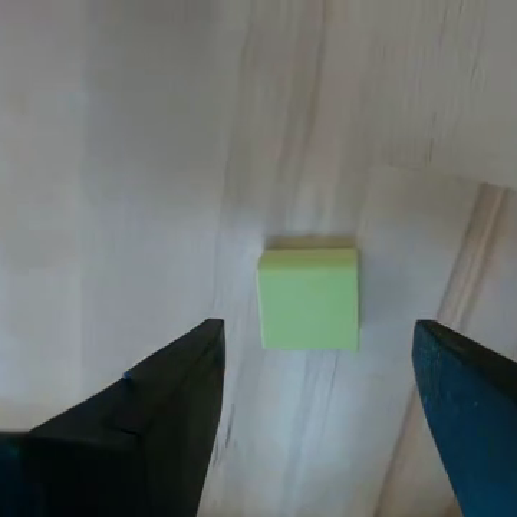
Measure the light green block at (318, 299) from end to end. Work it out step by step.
Real size: about 3.1 cm
Opposite edges: (259, 299), (358, 299)
Size in the image = 358 - 259 = 99 px
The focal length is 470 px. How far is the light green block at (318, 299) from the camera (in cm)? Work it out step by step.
Distance from the camera = focal length * real size / size in the image = 470 * 3.1 / 99 = 14.7 cm
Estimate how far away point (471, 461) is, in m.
0.081
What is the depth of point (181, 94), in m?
0.137
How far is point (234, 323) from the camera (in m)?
0.163
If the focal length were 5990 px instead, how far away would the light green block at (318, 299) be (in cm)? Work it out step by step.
Distance from the camera = focal length * real size / size in the image = 5990 * 3.1 / 99 = 187.6 cm
